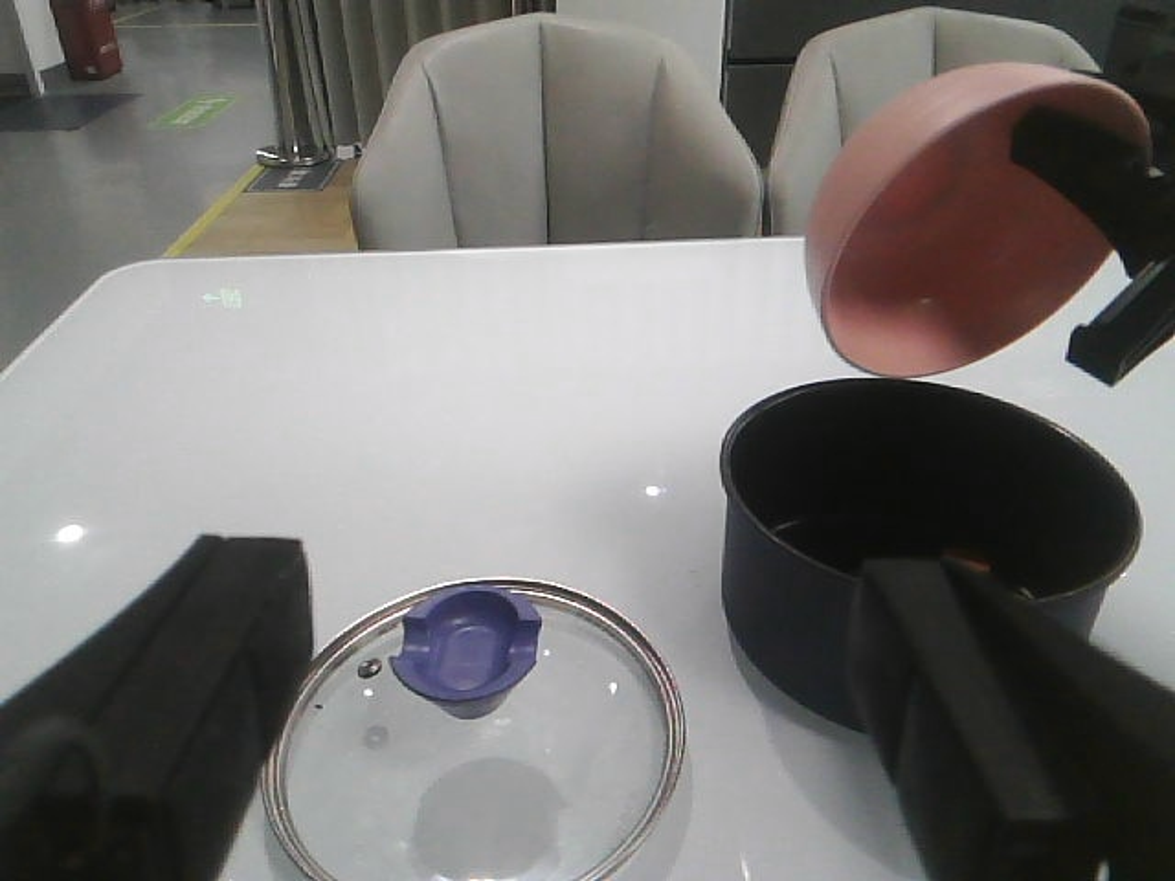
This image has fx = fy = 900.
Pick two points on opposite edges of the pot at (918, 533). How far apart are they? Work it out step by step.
True size ≈ 17.9 cm
Opposite edges: (723, 604), (1088, 445)
Apparent size = √((1088 − 723)² + (604 − 445)²) = 398 px
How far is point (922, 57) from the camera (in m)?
1.17
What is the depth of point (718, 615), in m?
0.44
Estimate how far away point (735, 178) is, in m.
1.08
